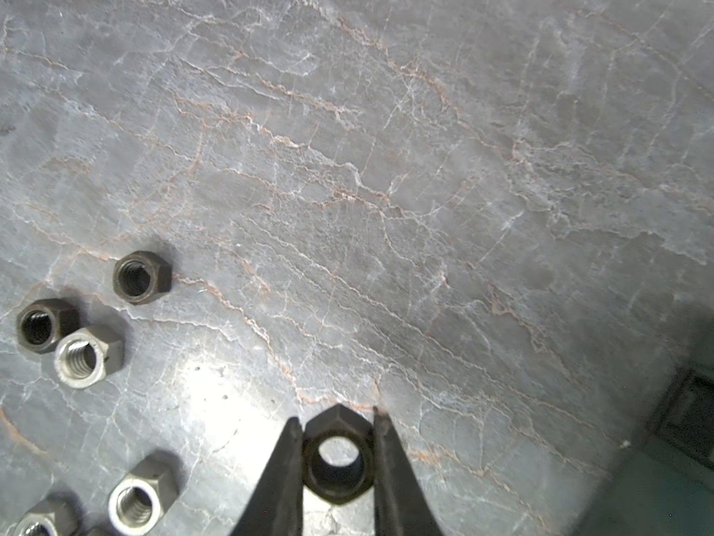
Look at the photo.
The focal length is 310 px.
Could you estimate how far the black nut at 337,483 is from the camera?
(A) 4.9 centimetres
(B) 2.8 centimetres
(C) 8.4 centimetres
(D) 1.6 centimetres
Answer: C
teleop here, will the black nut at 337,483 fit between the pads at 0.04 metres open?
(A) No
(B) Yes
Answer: B
